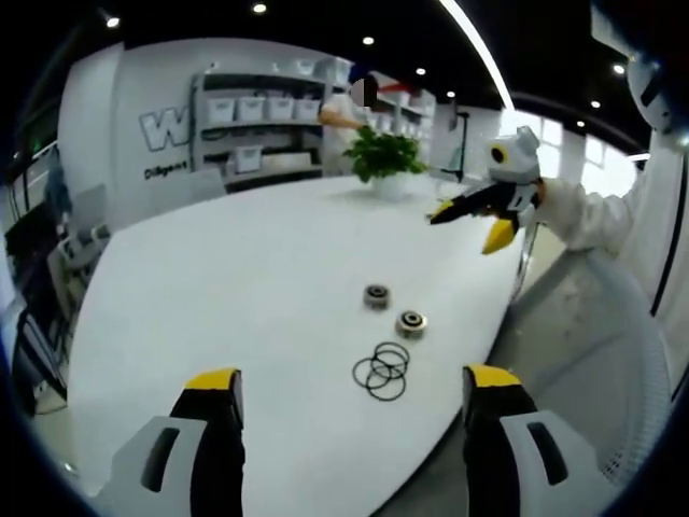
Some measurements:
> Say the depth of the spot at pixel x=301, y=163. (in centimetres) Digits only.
257.4
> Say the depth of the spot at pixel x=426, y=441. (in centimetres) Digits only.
16.4
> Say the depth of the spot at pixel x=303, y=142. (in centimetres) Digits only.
277.0
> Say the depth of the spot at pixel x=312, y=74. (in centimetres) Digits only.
207.4
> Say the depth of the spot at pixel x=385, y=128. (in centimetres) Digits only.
317.2
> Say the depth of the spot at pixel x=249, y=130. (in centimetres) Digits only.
222.0
